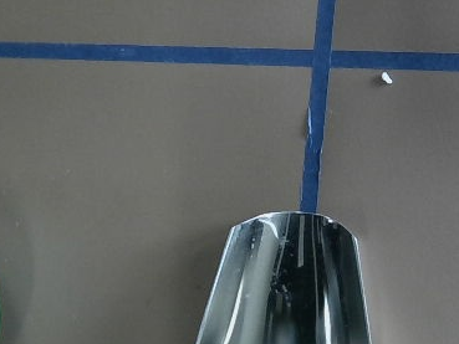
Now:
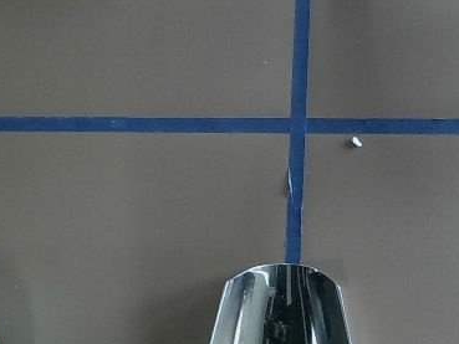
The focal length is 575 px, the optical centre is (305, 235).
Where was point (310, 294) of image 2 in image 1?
[323, 247]
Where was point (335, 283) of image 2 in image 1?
[352, 236]
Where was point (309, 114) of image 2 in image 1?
[334, 46]
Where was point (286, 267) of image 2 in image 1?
[300, 216]
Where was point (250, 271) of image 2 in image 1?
[260, 218]
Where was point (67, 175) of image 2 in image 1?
[72, 107]
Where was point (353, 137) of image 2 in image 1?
[383, 73]
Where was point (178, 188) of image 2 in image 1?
[188, 124]
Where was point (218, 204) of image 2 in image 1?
[230, 143]
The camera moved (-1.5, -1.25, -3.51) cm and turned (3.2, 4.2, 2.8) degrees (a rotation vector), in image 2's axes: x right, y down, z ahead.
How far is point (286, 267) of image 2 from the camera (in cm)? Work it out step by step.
Same point in image 1: (300, 216)
Lens distortion: small
With the camera's turn undone = (300, 216) rotated by (-3.2, -4.2, -2.8) degrees = (258, 249)
Disparity in x = 258 - 286 = -28 px
Pixels from centre = 258 - 305 = -47 px
Depth = (focal length × move right - pixels from centre × move ahead) / disparity = (575 × (-1.5) - (-47) × (-3.51)) / (-28) = (-862.5 - 164.97) / (-28) = -1027.47 / (-28) = 36.7 cm
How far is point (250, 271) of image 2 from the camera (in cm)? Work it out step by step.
Same point in image 1: (260, 218)
Lens distortion: small
With the camera's turn undone = (260, 218) rotated by (-3.2, -4.2, -2.8) degrees = (217, 253)
Disparity in x = 217 - 250 = -33 px
Pixels from centre = 217 - 305 = -88 px
Depth = (focal length × move right - pixels from centre × move ahead) / disparity = (575 × (-1.5) - (-88) × (-3.51)) / (-33) = (-862.5 - 308.88) / (-33) = -1171.38 / (-33) = 35.5 cm
